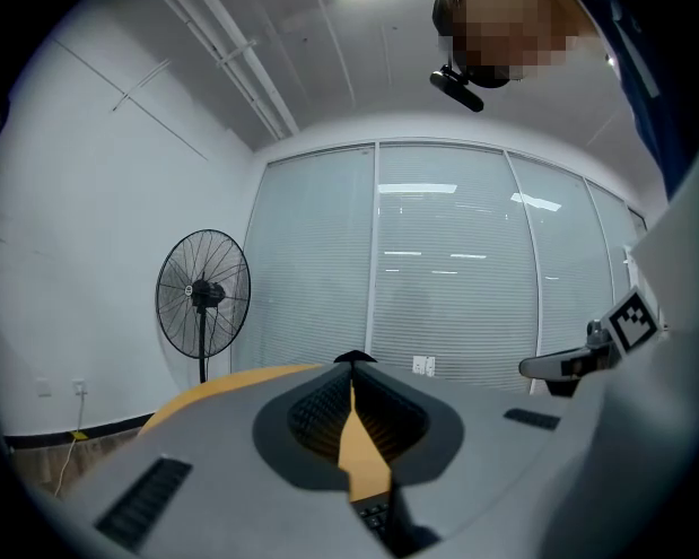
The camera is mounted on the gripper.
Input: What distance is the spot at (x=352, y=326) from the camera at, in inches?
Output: 38.7 inches
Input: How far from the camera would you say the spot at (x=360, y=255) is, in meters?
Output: 1.051 meters
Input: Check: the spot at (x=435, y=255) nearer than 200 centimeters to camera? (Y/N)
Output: Y
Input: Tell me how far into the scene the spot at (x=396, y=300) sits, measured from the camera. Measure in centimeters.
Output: 95.4 centimeters
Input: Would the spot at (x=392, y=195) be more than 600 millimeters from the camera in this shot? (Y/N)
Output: Y
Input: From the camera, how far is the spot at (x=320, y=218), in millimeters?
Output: 1171 millimeters
